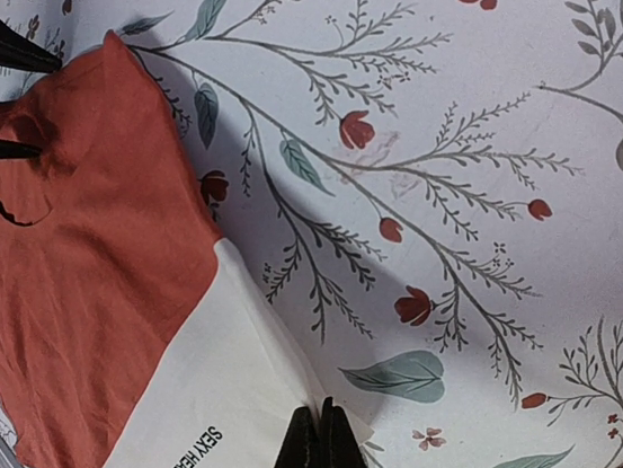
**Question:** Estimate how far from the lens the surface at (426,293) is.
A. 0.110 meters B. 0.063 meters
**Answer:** A

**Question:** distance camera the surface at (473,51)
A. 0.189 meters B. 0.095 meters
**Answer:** B

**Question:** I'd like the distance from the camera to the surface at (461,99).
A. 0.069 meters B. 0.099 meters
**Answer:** B

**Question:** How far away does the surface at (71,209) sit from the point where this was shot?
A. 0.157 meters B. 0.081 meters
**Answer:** A

